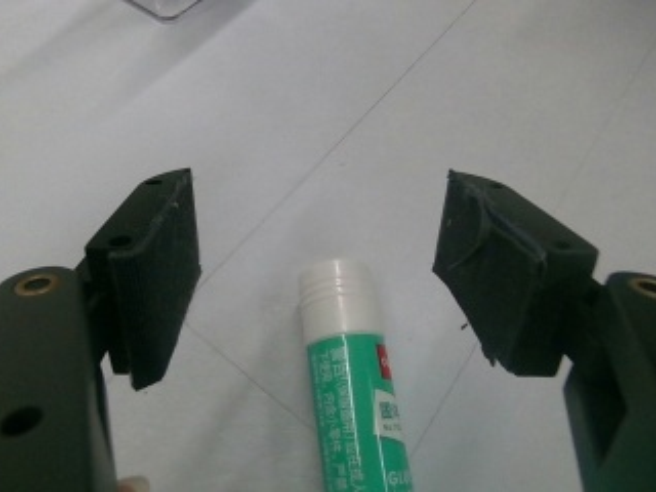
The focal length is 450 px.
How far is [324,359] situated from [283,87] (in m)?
0.14

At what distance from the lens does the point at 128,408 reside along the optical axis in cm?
14.1

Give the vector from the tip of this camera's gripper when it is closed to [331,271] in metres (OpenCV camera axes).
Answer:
(0.006, 0.013, 0.038)

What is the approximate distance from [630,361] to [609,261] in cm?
13.7

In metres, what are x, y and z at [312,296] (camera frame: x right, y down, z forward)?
(-0.005, 0.016, 0.146)

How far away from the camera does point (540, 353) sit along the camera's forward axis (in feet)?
0.28

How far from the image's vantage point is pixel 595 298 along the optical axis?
3.15 inches

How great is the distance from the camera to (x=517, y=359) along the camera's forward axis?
0.09m

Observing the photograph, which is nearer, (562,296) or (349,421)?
(562,296)

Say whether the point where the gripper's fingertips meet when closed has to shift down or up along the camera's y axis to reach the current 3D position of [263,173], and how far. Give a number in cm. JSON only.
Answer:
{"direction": "up", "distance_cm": 2.7}

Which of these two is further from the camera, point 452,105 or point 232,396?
point 452,105

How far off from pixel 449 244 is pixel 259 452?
0.09 m

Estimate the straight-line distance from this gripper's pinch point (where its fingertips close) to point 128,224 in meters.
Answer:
0.04

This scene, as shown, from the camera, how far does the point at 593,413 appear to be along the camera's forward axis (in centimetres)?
7.3

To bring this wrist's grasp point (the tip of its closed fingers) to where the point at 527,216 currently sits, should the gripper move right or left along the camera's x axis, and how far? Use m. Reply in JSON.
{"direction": "right", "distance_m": 0.044}

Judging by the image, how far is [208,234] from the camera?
17.5 cm

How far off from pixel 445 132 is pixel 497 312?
137 millimetres

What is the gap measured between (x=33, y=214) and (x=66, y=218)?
14mm

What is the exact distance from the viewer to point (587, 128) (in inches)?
8.62

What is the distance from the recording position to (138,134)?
19.7cm

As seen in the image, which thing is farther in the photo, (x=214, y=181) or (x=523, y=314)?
(x=214, y=181)

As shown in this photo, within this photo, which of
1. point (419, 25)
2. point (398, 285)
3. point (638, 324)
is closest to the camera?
point (638, 324)

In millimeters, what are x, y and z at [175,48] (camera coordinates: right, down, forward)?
(-80, -103, 225)

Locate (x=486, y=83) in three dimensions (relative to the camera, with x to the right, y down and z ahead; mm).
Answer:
(79, -81, 229)

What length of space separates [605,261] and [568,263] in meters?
0.13

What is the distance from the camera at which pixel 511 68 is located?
0.772 feet

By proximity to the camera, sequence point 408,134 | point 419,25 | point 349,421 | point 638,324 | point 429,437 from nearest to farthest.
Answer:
1. point 638,324
2. point 349,421
3. point 429,437
4. point 408,134
5. point 419,25
